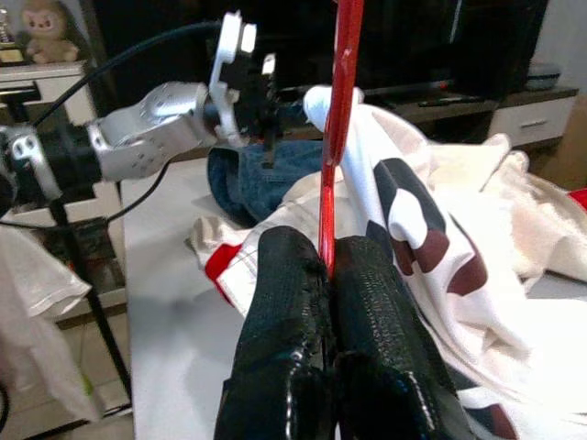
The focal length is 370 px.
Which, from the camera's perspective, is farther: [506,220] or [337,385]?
[506,220]

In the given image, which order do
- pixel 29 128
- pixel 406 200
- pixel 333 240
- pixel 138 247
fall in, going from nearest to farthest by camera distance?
pixel 333 240, pixel 406 200, pixel 29 128, pixel 138 247

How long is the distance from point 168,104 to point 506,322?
1.028 feet

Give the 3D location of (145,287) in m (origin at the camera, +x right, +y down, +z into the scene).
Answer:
(-0.165, 0.081, 0.425)

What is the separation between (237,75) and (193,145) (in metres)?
0.082

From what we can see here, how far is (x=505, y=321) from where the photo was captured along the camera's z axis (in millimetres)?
219

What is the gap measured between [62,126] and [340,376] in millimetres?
349

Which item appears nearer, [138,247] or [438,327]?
[438,327]

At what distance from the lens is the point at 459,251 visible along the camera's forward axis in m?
0.212

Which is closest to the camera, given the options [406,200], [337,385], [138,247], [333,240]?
[337,385]

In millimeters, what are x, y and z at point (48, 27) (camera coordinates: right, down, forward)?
(-730, -570, 1133)

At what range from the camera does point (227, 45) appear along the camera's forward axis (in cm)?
30.4

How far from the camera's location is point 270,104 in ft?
1.144

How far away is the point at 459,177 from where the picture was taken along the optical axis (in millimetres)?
402

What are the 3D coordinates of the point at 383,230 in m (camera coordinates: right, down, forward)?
(0.054, 0.008, 0.218)

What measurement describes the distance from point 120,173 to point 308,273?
0.321m

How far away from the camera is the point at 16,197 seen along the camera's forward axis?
1.018 ft

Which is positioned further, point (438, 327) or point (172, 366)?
point (172, 366)

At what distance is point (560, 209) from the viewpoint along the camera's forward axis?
19.58 inches

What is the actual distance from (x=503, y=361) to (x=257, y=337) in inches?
8.82

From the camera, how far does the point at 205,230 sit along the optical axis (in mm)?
493

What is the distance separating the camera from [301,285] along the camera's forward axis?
6.9 cm

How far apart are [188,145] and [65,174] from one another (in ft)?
0.353
